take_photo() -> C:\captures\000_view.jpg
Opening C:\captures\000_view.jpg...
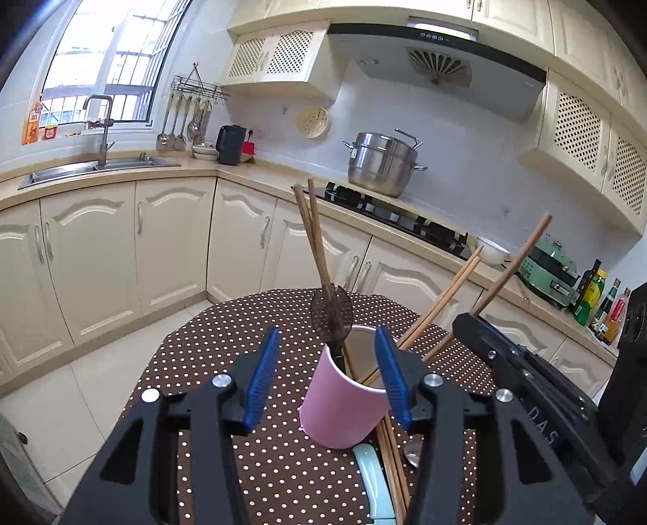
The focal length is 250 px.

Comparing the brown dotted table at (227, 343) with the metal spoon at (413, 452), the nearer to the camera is the metal spoon.
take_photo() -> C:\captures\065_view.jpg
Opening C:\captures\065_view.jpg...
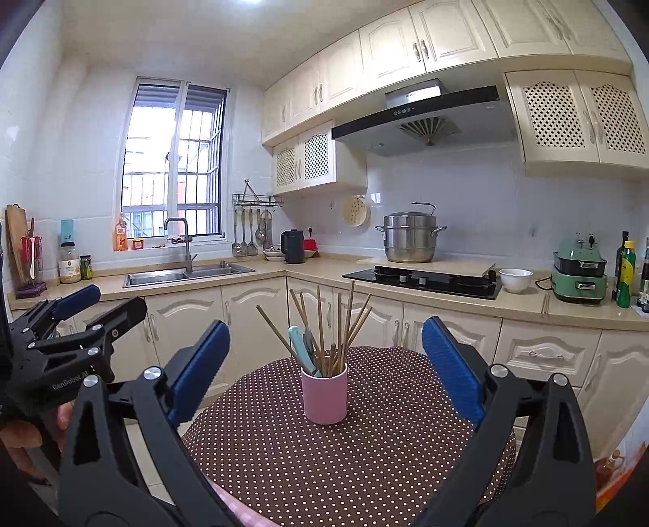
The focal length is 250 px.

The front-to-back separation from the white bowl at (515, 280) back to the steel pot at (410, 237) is 39.5 cm.
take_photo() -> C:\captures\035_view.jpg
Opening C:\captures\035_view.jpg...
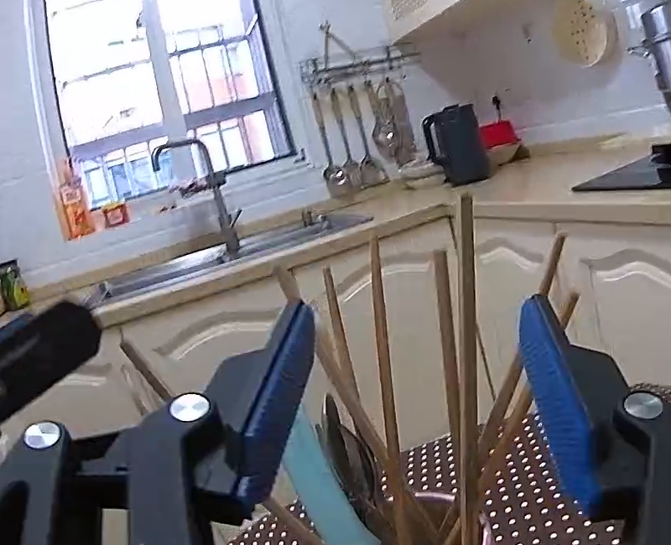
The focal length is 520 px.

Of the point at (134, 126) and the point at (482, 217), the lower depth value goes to the point at (482, 217).
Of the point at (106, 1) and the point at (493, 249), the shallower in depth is the point at (493, 249).
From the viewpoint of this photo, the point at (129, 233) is 162.3 cm away.
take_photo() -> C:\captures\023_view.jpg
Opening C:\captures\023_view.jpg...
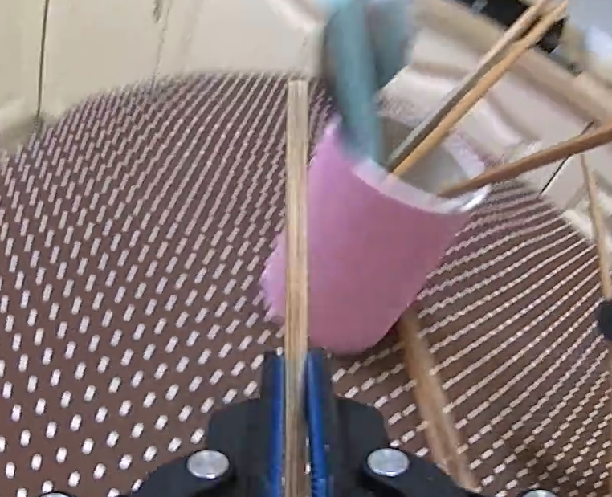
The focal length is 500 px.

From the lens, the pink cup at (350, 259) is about 22.8 cm away.
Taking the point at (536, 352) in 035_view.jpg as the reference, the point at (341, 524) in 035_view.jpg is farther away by 12.0 cm.
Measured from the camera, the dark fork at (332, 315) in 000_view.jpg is 19.8 cm away.
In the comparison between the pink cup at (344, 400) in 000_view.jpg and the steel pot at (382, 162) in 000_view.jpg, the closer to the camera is the pink cup.
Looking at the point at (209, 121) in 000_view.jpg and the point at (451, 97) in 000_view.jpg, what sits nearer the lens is the point at (451, 97) in 000_view.jpg.
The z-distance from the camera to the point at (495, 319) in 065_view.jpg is 67.6 cm.
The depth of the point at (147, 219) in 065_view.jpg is 148.0 cm.
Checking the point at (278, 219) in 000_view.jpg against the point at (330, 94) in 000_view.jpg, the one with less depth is the point at (278, 219) in 000_view.jpg.
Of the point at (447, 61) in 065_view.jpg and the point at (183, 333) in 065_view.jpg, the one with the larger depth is the point at (183, 333) in 065_view.jpg.
